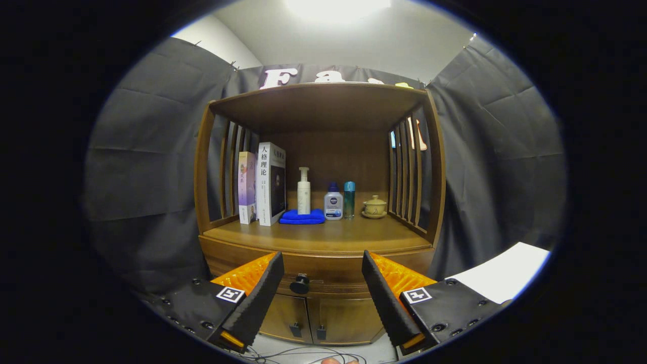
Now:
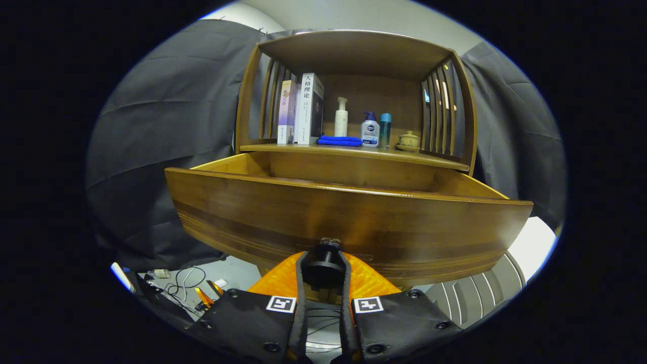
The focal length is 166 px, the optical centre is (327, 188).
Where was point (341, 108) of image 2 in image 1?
[303, 179]
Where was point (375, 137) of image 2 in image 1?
[338, 210]
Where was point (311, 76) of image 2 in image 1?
[267, 146]
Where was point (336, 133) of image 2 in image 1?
[299, 208]
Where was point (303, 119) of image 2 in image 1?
[262, 200]
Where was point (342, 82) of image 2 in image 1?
[305, 141]
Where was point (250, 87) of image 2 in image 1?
[204, 166]
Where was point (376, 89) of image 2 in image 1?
[341, 148]
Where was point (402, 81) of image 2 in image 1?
[368, 134]
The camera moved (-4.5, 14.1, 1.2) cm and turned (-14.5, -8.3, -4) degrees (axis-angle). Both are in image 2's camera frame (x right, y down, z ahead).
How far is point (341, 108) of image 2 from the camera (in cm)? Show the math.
In image 1: (303, 179)
Lens distortion: too large to triangulate
Estimated depth ~ 51.7 cm
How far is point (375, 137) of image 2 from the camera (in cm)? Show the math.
In image 1: (338, 210)
Lens distortion: too large to triangulate
Estimated depth ~ 51.3 cm
